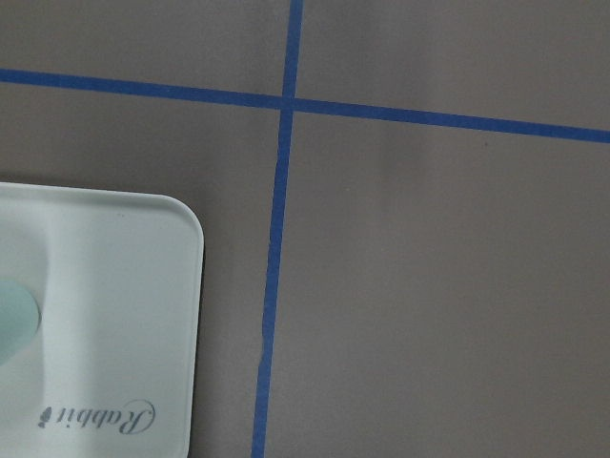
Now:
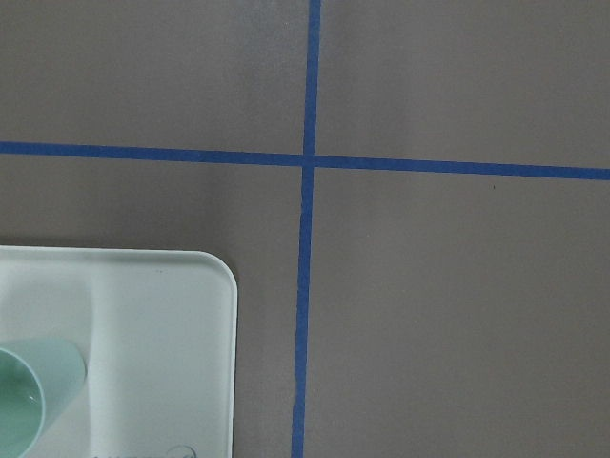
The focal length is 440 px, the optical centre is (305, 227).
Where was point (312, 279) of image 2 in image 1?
[285, 232]
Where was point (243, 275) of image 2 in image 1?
[212, 225]
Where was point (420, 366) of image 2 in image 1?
[396, 330]
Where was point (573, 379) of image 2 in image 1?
[555, 351]
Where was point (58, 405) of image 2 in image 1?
[1, 348]
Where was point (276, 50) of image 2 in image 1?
out of view
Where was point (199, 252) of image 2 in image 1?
[164, 196]
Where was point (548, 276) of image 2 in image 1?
[538, 242]
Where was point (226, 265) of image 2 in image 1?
[193, 213]
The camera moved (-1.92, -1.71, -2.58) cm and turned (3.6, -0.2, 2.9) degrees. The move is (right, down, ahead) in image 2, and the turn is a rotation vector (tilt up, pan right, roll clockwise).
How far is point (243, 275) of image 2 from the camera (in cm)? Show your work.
Same point in image 1: (212, 225)
Lens distortion: small
Corrected for the turn = (212, 225) rotated by (-3.6, 0.2, -2.9) degrees = (214, 257)
Shift in x = 214 - 243 = -29 px
Pixels from centre = 214 - 305 = -91 px
Depth = (focal length · move right - pixels from centre · move ahead) / shift = (440 · (-1.92) - (-91) · (-2.58)) / (-29) = (-844.8 - 234.78) / (-29) = -1079.58 / (-29) = 37.2 cm
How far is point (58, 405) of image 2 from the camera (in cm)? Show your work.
Same point in image 1: (1, 348)
Lens distortion: small
Corrected for the turn = (1, 348) rotated by (-3.6, 0.2, -2.9) degrees = (4, 394)
Shift in x = 4 - 58 = -54 px
Pixels from centre = 4 - 305 = -301 px
Depth = (focal length · move right - pixels from centre · move ahead) / shift = (440 · (-1.92) - (-301) · (-2.58)) / (-54) = (-844.8 - 776.58) / (-54) = -1621.38 / (-54) = 30.0 cm
